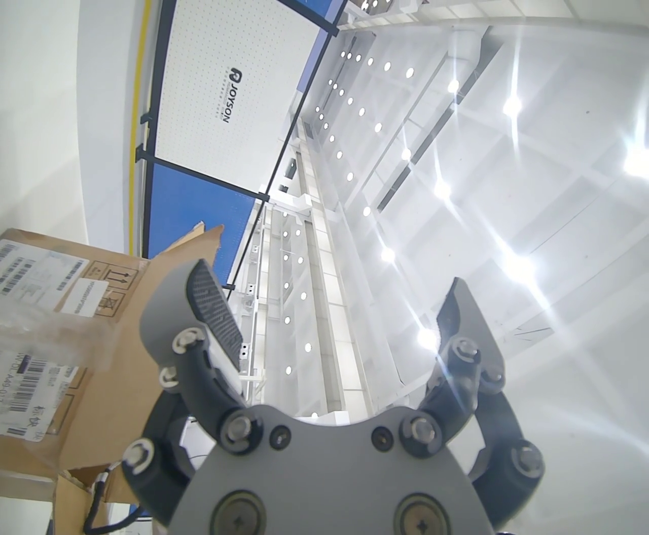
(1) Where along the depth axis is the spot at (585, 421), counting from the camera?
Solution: Around 2.27 m
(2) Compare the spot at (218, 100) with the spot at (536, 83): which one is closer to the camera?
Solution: The spot at (218, 100)
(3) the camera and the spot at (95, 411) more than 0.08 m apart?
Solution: Yes
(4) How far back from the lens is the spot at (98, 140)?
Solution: Around 1.35 m
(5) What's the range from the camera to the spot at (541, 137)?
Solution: Around 2.96 m
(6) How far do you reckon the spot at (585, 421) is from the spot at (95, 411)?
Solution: Around 3.88 m
